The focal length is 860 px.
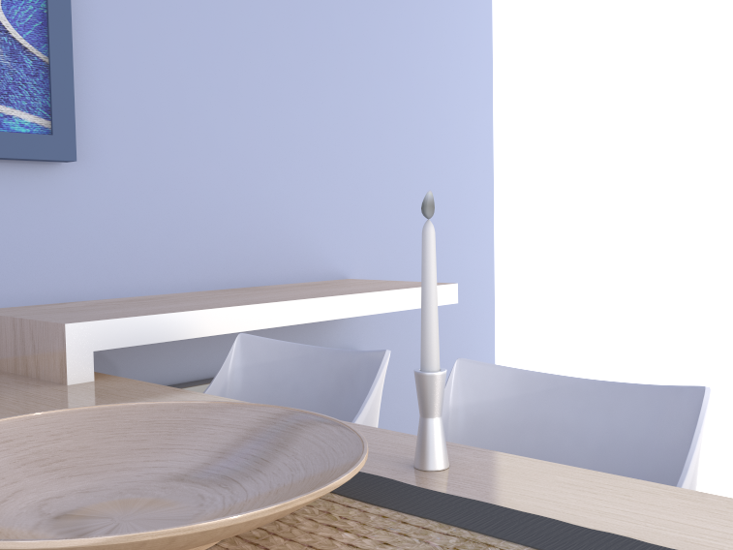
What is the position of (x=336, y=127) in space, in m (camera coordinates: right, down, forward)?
(-0.10, -0.50, 2.88)

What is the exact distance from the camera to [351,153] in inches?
116

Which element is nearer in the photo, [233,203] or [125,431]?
[125,431]

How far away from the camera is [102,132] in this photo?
7.35 feet

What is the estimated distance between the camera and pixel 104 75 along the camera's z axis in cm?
224

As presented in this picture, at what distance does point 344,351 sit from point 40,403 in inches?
23.0

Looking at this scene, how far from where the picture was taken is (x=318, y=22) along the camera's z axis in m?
2.81

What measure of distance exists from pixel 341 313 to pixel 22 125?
0.90 metres

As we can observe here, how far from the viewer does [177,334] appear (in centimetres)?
188

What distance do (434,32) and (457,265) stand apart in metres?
0.90

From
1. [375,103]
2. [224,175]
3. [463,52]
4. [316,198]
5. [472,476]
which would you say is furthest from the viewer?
[463,52]

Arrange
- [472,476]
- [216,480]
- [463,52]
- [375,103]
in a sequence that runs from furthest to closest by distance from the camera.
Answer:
1. [463,52]
2. [375,103]
3. [472,476]
4. [216,480]

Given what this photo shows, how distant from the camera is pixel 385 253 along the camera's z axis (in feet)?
10.1

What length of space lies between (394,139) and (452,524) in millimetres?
2358

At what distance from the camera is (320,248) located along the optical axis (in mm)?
2842

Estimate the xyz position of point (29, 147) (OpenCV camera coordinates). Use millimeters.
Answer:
(-796, -301, 2021)

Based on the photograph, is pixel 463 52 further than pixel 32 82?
Yes

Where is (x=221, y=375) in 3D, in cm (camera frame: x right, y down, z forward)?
(-31, 22, 185)

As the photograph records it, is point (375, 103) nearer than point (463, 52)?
Yes

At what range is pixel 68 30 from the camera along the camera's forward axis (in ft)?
6.84

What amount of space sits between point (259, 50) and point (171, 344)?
0.93 metres

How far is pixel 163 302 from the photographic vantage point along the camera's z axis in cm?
213

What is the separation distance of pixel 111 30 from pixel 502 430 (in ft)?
4.95
